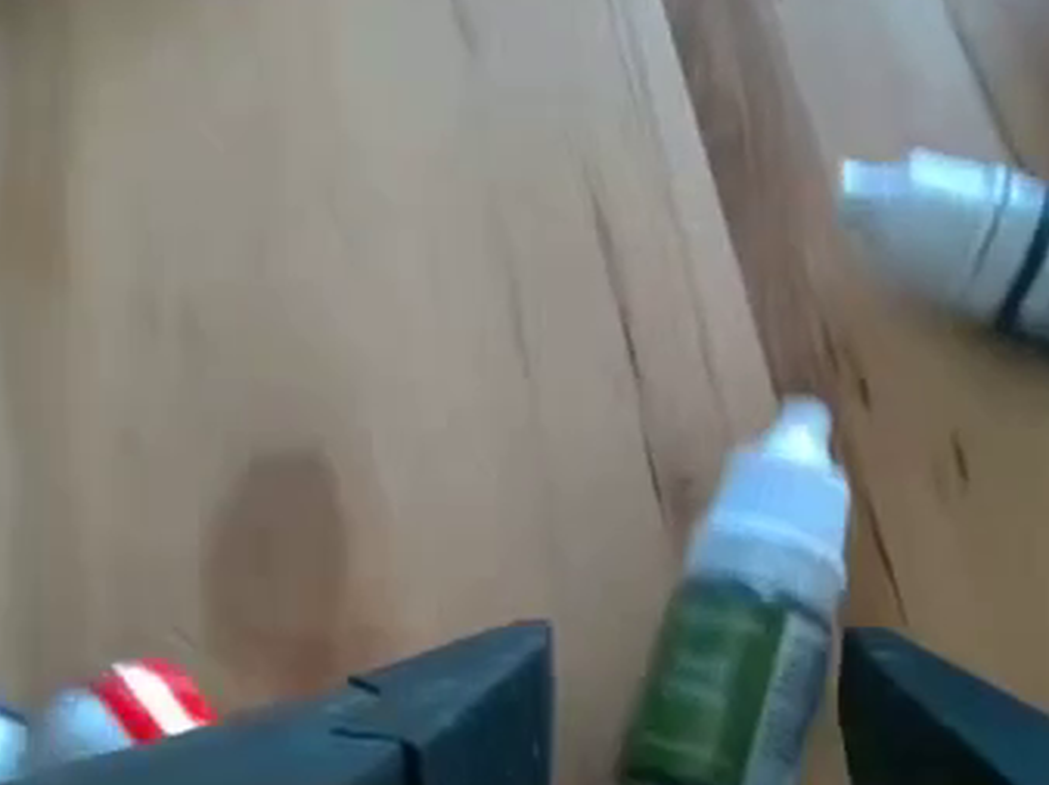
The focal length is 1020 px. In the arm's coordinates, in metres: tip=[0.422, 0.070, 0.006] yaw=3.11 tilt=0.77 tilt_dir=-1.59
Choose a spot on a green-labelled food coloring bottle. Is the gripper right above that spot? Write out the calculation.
Green-labelled food coloring bottle: at (743, 662)
Where the gripper would land: (711, 669)
Gap right in the image ≈ 0.002 m
Gap up in the image ≈ -0.001 m
Image right, in the arm's axes = (cos(yaw), sin(yaw)) = (cos(3.11), sin(3.11)) = (-1.000, 0.032)
Image up, in the arm's axes = (-sin(yaw), cos(yaw)) = (-0.032, -1.000)
Move = gap right * image right + gap up * image up = 0.002 * (-1.000, 0.032) + (-0.001) * (-0.032, -1.000) = (-0.002, 0.001) m
Target = tip + move = (0.422, 0.070) + (-0.002, 0.001) = (0.420, 0.071) m
Length of the move = sqrt((-0.002)^2 + 0.001^2) = 0.002 m
Lined up (within 0.02 m)? 0.002 < 0.02, so yes
